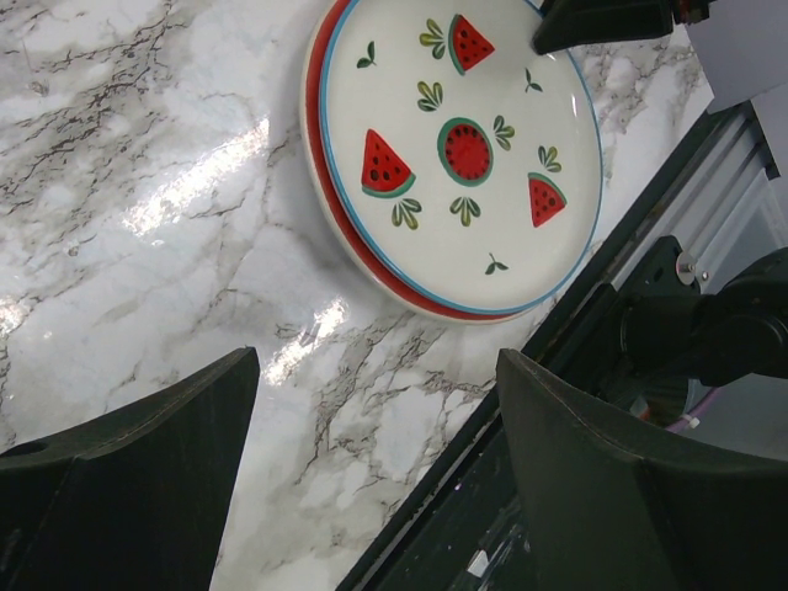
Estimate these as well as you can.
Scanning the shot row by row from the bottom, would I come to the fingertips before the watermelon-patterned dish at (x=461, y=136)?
Yes.

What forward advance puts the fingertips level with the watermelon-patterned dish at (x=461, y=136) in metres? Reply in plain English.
I'd say 0.181 meters.

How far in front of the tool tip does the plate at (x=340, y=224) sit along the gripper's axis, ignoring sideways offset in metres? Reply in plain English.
That'd be 0.101 meters.

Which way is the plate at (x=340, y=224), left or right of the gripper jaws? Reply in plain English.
Pretty sure it's left.

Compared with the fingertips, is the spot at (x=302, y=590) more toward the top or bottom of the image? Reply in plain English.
The spot at (x=302, y=590) is nearer the bottom of the image than the fingertips.

